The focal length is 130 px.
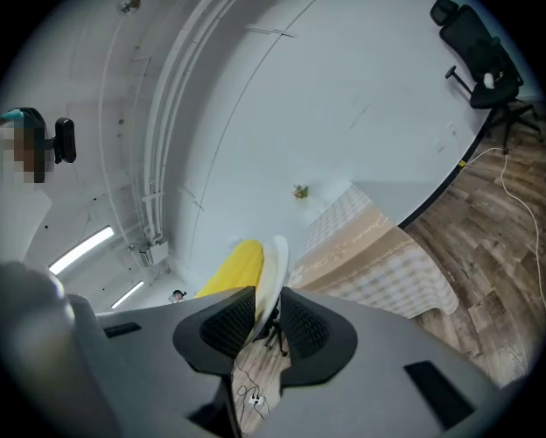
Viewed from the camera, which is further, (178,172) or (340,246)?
(178,172)

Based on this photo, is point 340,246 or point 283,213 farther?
point 283,213

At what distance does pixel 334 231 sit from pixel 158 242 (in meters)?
3.402

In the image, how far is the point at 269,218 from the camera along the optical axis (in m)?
1.488

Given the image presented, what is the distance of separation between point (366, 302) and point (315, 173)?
39.53 inches

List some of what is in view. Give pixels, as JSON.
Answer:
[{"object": "corn", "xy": [231, 268]}]

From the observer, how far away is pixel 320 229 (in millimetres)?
878

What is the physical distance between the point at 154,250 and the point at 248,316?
3463 millimetres

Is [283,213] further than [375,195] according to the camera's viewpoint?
Yes

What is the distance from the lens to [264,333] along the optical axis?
1.089 metres

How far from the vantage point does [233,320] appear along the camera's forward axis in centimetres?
7.4

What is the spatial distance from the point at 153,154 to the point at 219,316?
2.000 m

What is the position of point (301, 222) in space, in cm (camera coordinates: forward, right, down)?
(137.6, 29.9, 4.2)

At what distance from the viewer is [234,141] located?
1207 mm

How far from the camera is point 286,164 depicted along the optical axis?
1.156 metres

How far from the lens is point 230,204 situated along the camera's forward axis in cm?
159.7

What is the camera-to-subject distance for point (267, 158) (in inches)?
46.68

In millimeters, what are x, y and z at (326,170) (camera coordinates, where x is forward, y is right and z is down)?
(1058, 462, -416)
